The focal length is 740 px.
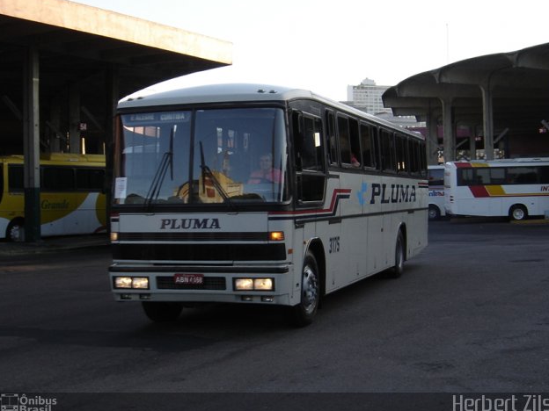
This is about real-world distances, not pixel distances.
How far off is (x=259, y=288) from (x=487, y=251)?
13772mm

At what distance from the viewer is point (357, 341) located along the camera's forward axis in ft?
27.7

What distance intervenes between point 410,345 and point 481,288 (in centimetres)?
513

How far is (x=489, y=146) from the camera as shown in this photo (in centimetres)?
4799

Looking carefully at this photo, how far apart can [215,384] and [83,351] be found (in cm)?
218

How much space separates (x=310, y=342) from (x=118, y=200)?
284 centimetres

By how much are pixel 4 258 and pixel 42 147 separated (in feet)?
84.6

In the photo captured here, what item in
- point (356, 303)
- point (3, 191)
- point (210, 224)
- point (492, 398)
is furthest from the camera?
point (3, 191)

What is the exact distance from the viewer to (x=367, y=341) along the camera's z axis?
27.7 ft

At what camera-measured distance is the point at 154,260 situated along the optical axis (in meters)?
8.74

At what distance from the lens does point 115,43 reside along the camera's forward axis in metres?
26.5

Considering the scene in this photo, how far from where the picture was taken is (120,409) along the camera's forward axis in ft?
19.3

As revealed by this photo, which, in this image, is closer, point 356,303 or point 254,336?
point 254,336

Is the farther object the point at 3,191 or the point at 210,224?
the point at 3,191

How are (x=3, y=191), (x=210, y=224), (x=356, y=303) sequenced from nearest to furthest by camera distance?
(x=210, y=224) → (x=356, y=303) → (x=3, y=191)

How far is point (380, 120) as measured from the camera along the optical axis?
13512mm

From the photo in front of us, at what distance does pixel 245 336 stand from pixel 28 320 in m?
3.32

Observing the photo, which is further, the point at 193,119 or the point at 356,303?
the point at 356,303

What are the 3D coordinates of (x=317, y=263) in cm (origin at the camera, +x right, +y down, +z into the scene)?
(56, 76, 985)

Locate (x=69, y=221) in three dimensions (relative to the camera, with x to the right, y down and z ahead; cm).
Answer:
(-781, 62, 2827)

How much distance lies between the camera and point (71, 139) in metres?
35.6

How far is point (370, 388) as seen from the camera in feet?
20.9

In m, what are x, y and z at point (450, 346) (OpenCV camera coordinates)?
(1.90, 1.53, 8.05)
